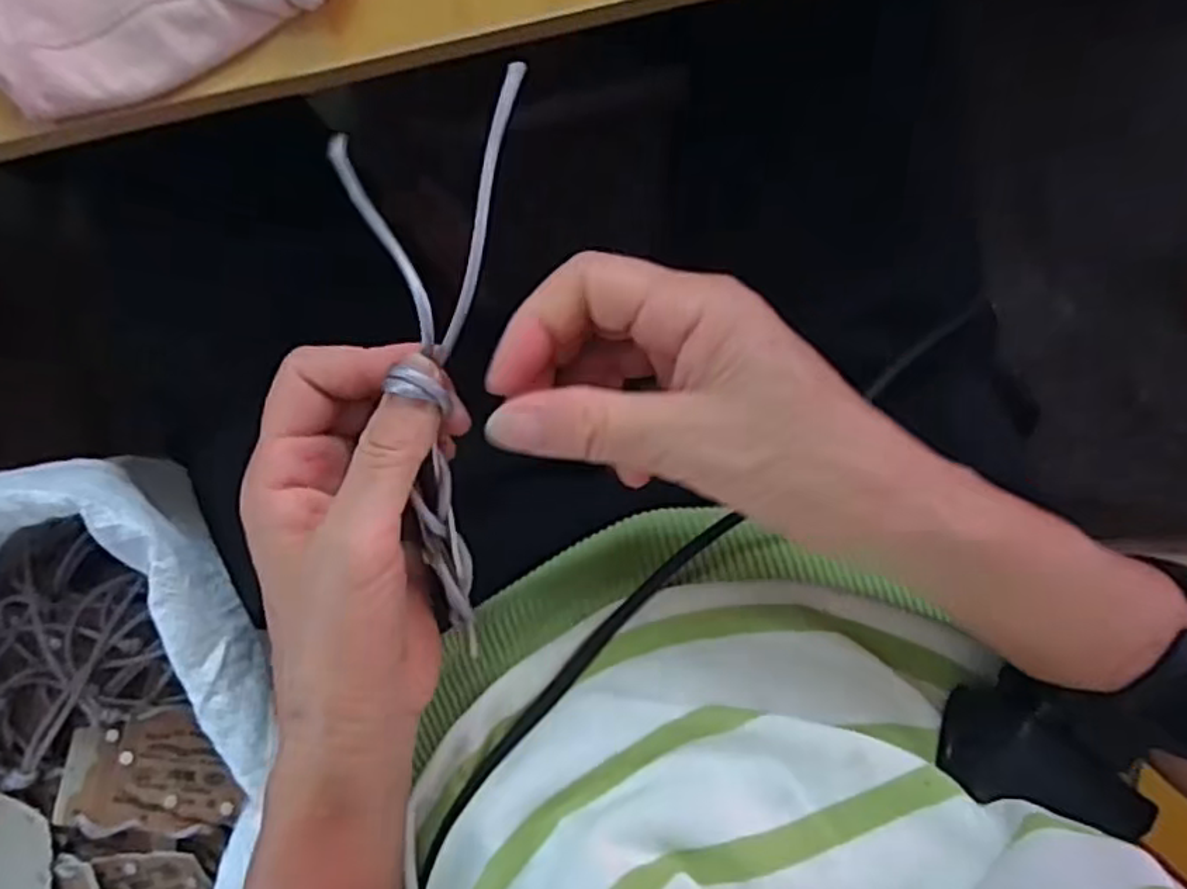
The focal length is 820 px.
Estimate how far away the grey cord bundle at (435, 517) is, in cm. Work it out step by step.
Edges: (523, 62), (473, 656)
True size ≈ 19.1 cm
Apparent size = √((523 - 473)² + (656 - 62)²) = 596 px
Depth = focal length × true size / apparent size = 820 × 19.1 / 596 = 26.3 cm
